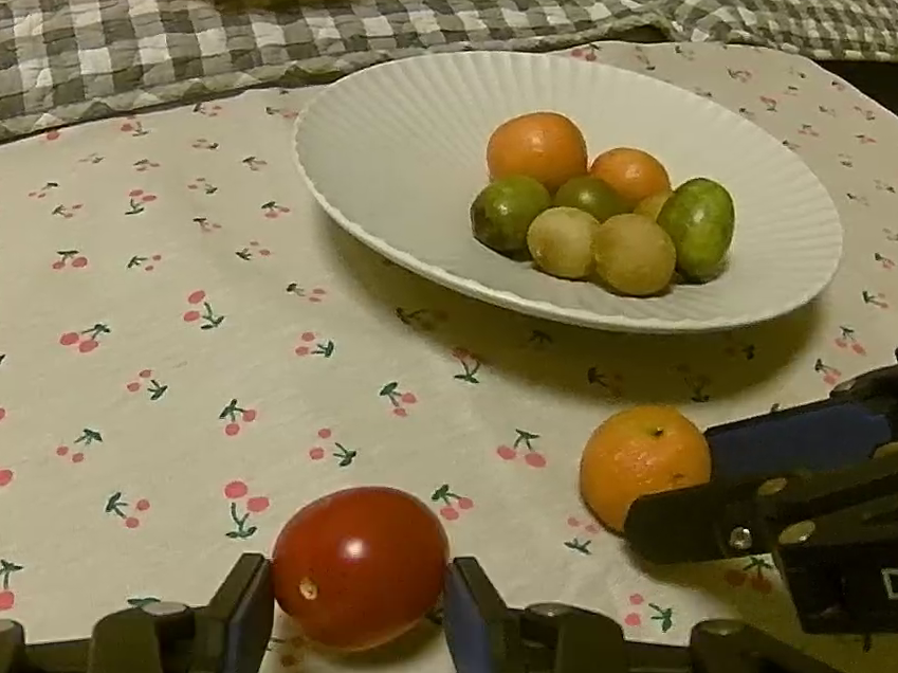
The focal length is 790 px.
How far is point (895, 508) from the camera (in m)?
0.106
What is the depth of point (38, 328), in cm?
25.8
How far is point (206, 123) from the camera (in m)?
0.364
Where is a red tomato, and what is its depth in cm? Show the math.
Position in the image: (361, 558)
Edges: (288, 613), (435, 515)
Size in pixels = sqrt((435 - 288)**2 + (613 - 515)**2) = 177 px
Physical size ~ 3.5 cm
Depth = focal length * physical size / size in pixels = 790 * 3.5 / 177 = 15.6 cm
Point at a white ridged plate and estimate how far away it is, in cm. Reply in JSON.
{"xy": [390, 143], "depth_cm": 30.8}
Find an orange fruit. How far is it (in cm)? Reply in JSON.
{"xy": [648, 448], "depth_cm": 18.9}
